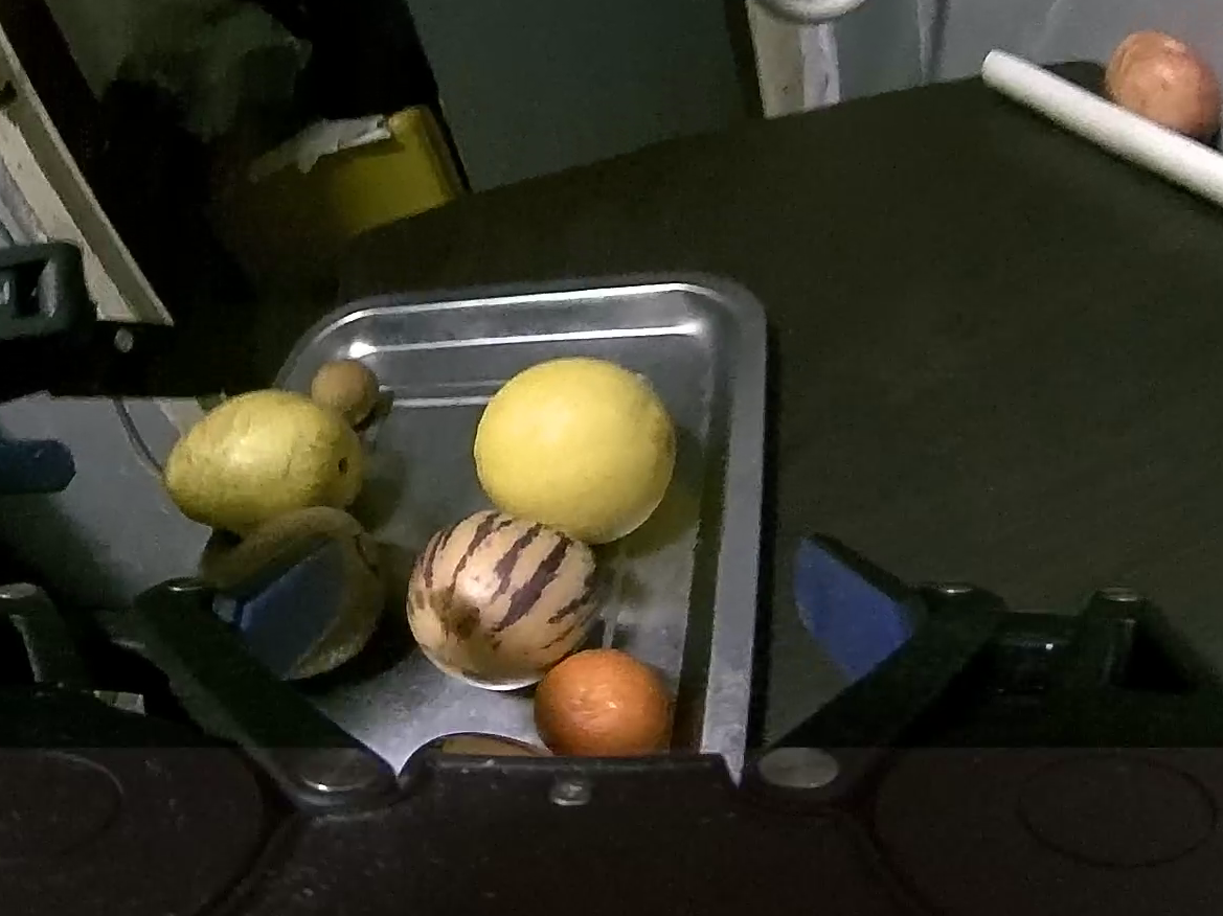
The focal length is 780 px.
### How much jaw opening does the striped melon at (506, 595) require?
~1.9 inches

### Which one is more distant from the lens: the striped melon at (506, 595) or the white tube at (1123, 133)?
The white tube

